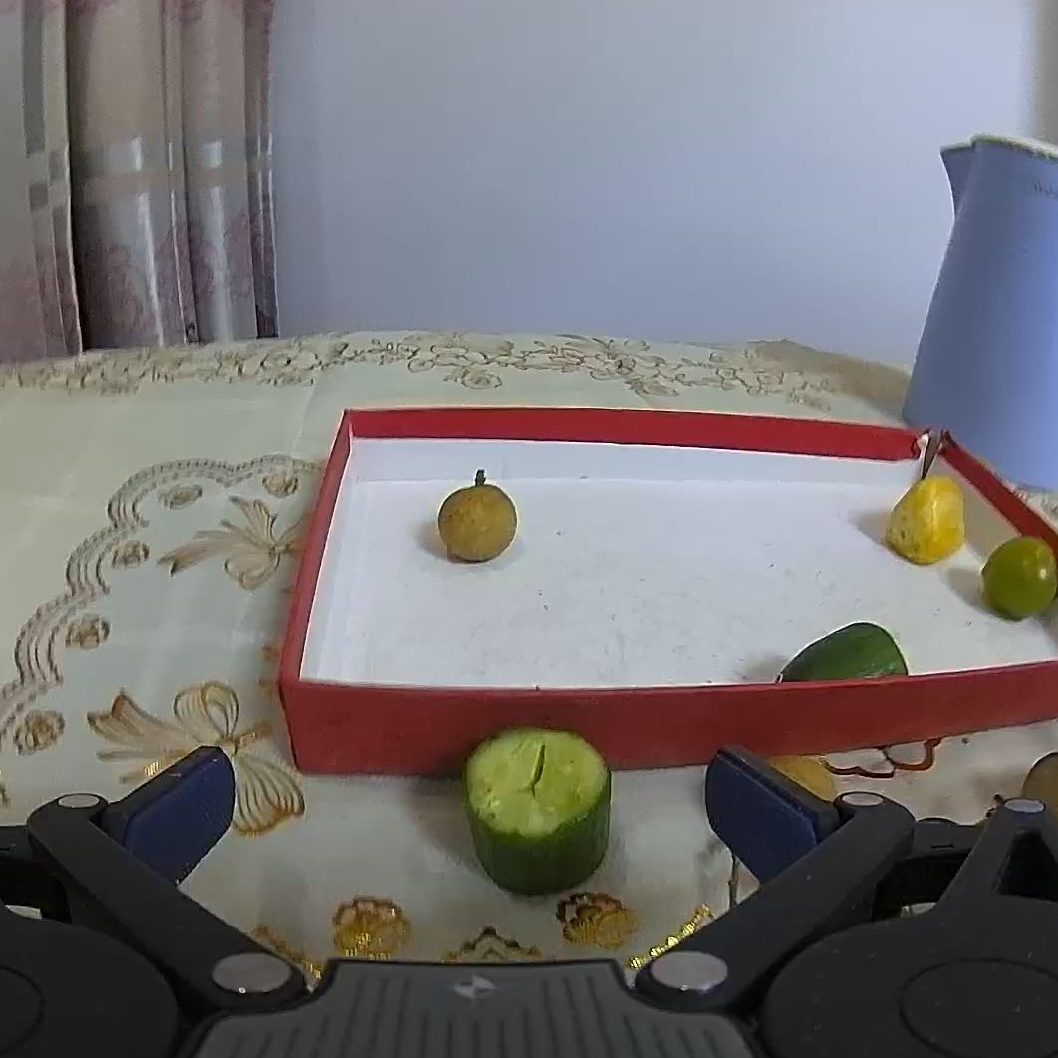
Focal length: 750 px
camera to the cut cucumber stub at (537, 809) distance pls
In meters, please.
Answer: It's about 0.157 meters away.
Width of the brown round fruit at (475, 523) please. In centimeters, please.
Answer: Roughly 3.2 centimeters.
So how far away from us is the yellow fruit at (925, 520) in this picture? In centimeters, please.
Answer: Somewhere near 29.2 centimeters.
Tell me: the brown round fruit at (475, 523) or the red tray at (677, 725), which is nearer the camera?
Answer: the red tray
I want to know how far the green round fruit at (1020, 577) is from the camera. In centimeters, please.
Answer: Around 25.6 centimeters.
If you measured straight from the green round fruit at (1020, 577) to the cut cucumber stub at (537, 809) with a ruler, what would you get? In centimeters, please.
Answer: approx 24.5 centimeters
